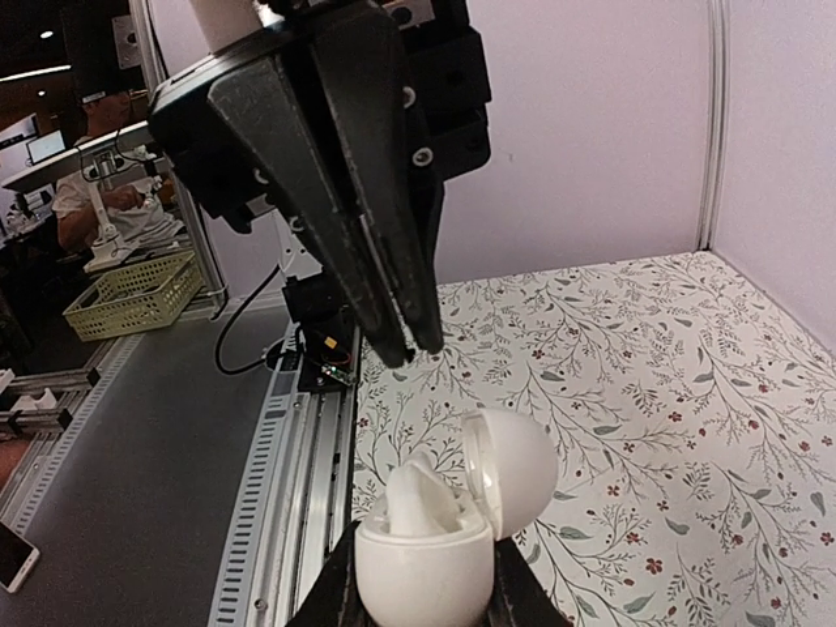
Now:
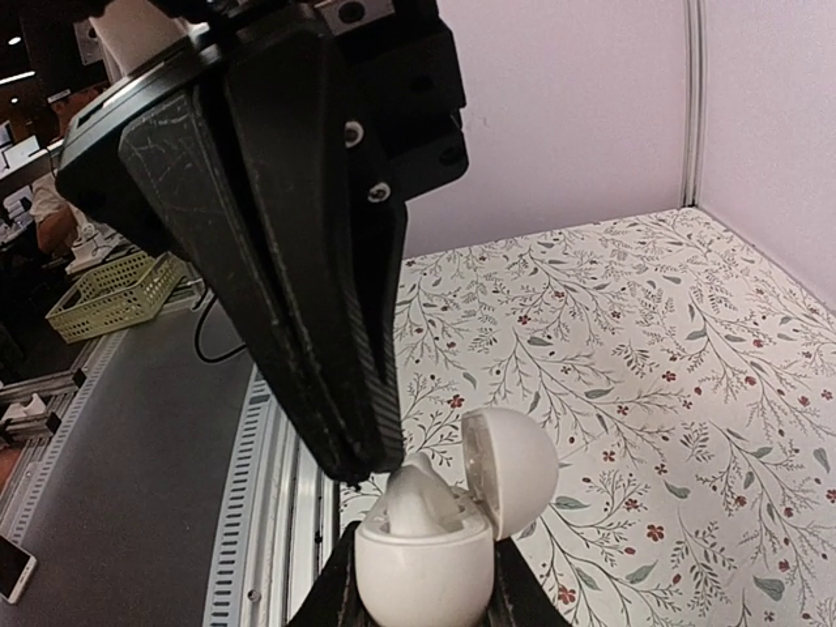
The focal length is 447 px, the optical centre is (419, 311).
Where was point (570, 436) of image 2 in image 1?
[577, 470]
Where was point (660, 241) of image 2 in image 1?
[673, 283]
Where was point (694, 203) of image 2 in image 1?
[708, 247]
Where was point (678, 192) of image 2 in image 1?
[694, 235]
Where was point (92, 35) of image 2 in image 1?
[131, 40]
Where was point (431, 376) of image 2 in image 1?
[446, 404]
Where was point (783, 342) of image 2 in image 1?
[787, 388]
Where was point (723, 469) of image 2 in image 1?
[722, 508]
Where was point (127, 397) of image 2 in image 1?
[141, 401]
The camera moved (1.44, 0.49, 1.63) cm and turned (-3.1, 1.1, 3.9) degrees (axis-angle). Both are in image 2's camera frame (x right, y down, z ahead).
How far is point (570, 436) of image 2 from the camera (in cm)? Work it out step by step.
In image 1: (577, 470)
Lens distortion: too large to triangulate
Depth by eye ~ 42.1 cm
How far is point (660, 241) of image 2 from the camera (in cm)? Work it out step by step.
In image 1: (673, 283)
Lens distortion: too large to triangulate
Depth by eye ~ 68.9 cm
